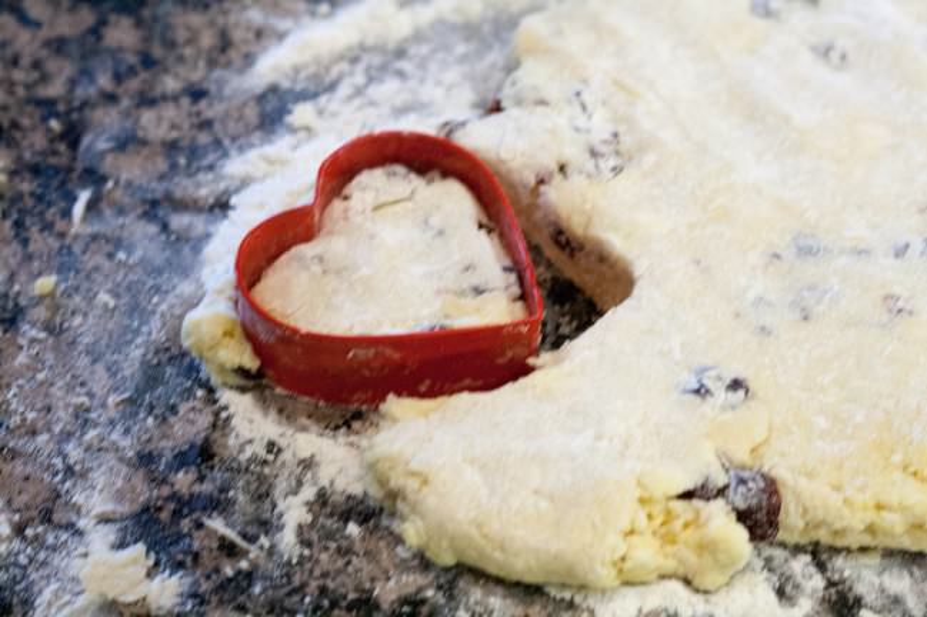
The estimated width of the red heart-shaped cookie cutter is 2.5 inches.
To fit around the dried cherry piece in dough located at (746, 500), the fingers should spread 0.4 inches.
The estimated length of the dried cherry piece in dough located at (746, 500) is 0.7 inches.
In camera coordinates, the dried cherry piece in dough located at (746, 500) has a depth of 11.3 inches.
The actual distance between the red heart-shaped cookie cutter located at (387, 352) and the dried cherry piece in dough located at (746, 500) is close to 3.2 inches.
